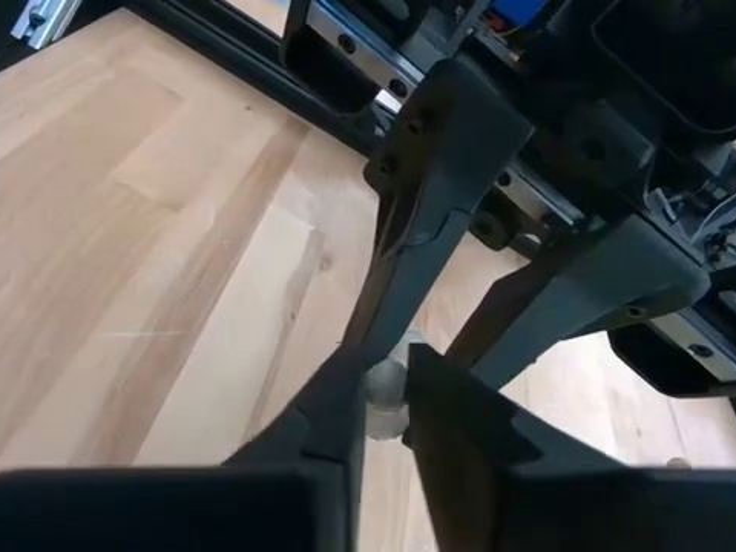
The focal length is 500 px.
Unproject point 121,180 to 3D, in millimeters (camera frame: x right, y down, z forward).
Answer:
(-150, -58, 295)

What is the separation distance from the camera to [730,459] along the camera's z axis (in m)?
0.490

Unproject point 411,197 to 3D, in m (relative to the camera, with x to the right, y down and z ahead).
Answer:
(0.013, -0.024, 0.151)

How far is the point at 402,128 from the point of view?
0.470 ft

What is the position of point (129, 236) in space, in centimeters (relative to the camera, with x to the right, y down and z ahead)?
(-13.5, -2.2, 27.4)

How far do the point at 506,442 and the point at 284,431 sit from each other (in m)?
0.029

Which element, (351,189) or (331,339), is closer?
(331,339)

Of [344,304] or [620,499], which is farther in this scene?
[344,304]

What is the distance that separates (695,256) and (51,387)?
240 millimetres

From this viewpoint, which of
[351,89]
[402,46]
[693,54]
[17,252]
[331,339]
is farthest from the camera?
[331,339]

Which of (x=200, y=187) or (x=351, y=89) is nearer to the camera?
(x=351, y=89)

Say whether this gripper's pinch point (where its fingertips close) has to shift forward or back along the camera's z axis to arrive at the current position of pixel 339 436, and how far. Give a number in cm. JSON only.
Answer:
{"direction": "back", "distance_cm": 4.4}

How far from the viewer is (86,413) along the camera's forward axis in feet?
0.687

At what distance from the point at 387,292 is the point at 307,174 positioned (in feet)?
0.975

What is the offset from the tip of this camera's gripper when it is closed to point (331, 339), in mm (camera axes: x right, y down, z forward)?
(-27, 20, 201)

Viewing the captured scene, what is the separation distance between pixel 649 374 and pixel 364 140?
1.084ft

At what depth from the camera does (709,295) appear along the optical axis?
0.495 feet

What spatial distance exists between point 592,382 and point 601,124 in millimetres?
358

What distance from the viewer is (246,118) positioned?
15.72 inches

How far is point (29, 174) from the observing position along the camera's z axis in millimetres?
263

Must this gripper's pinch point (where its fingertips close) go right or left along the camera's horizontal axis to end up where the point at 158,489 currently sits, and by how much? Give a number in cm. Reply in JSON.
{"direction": "left", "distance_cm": 1.9}

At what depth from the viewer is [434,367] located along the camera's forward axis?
9.2 cm

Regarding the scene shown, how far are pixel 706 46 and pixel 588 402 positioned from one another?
1.164 feet

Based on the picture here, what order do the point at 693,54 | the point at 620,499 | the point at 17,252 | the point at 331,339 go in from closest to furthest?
the point at 620,499, the point at 693,54, the point at 17,252, the point at 331,339

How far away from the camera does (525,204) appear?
0.509 ft

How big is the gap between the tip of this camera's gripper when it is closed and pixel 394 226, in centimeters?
5.0

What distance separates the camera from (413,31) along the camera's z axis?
147mm
